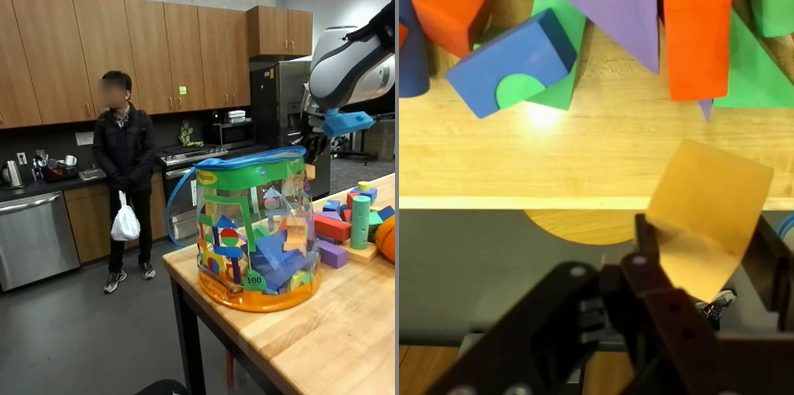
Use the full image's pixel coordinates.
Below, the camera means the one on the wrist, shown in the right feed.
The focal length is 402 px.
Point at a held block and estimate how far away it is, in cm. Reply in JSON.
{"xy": [716, 192], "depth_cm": 14.8}
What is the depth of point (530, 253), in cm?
206.1
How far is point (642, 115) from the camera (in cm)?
36.5
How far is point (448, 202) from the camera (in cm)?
45.3
